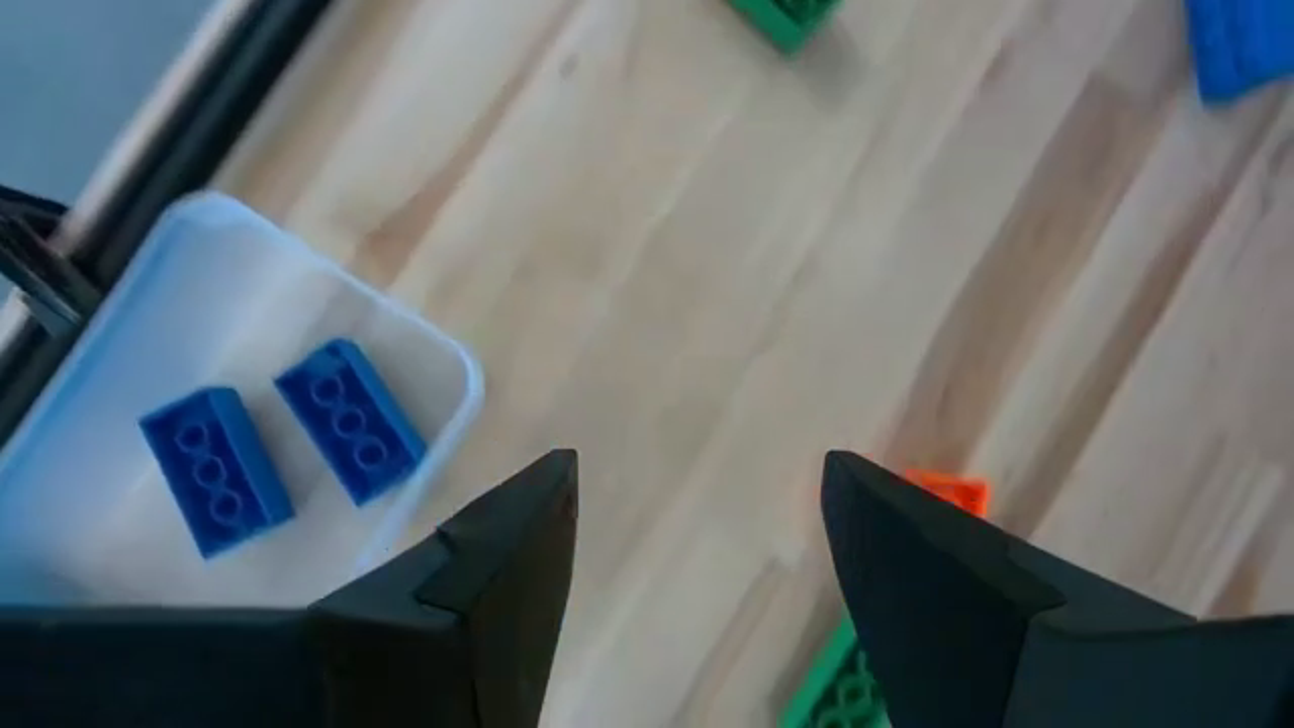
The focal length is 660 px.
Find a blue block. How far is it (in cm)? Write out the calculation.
Pixel: (199, 433)
Endpoints: (184, 399), (250, 536)
Span in pixels = √((250 − 184)² + (536 − 399)²) = 152 px
Physical span ≈ 6.4 cm
Distance = focal length × physical span ÷ span in pixels = 660 × 6.4 ÷ 152 = 27.8 cm
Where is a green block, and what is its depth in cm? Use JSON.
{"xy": [829, 696], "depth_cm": 27.7}
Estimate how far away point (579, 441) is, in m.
0.30
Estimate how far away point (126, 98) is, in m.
0.29
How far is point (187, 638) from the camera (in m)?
0.03
